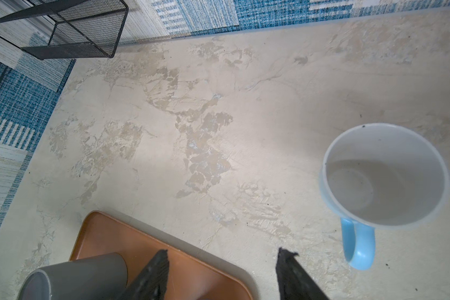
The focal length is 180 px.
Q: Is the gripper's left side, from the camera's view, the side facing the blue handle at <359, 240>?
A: no
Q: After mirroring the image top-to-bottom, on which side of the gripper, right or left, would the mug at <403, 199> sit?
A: right
